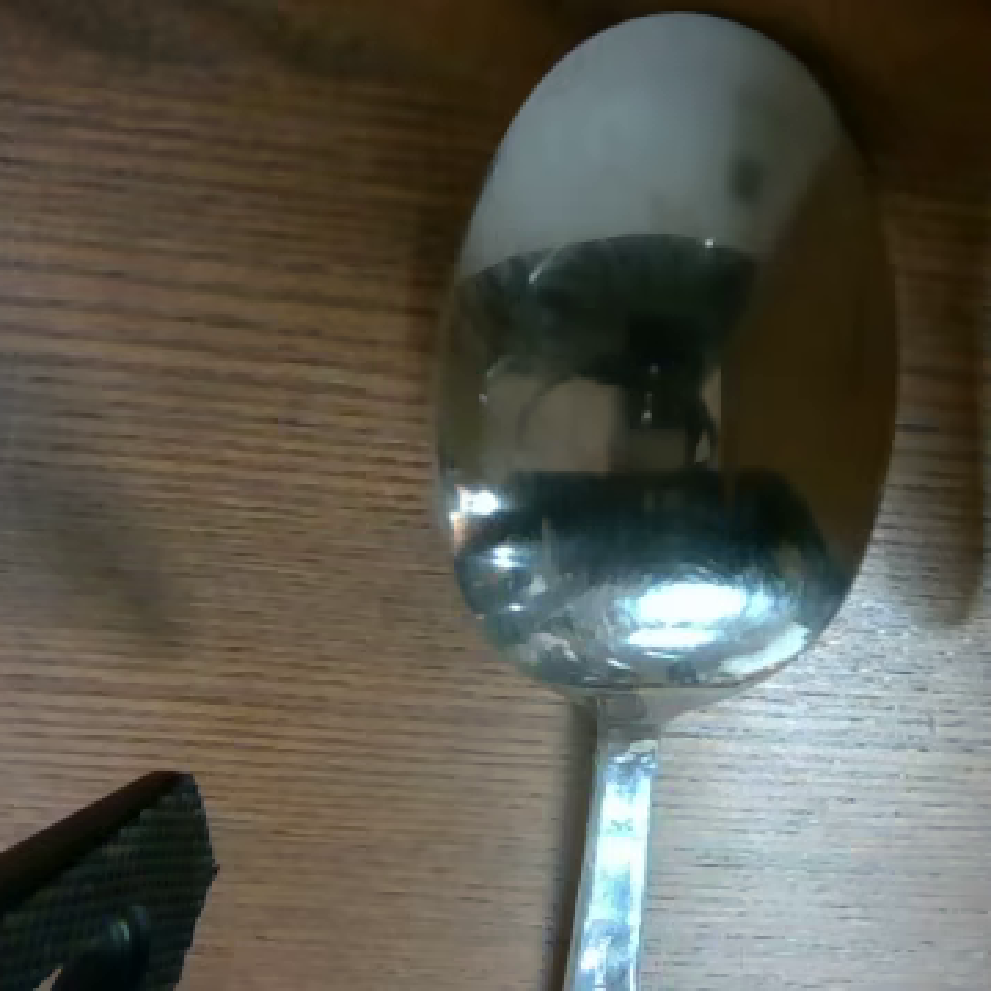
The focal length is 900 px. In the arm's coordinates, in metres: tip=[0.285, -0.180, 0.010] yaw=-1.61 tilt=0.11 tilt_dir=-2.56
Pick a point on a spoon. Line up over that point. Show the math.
Spoon: pixel (664, 389)
Spot straight below the gripper: (611, 686)
Offset right in the picture ≈ 0.004 m
Offset up in the picture ≈ 0.047 m
Picture right, in the arm's axes = (cos(yaw), sin(yaw)) = (cos(-1.61), sin(-1.61)) = (-0.039, -0.999)
Picture up, in the arm's axes = (-sin(yaw), cos(yaw)) = (0.999, -0.039)
Move = offset right * picture right + offset up * picture up = 0.004 * (-0.039, -0.999) + 0.047 * (0.999, -0.039) = (0.047, -0.006) m
New position = tip + move = (0.285, -0.180) + (0.047, -0.006) = (0.332, -0.186) m
Distance to move = sqrt(0.047^2 + (-0.006)^2) = 0.047 m
Lined up to begin with (within 0.02 m)? 0.047 >= 0.02, so no
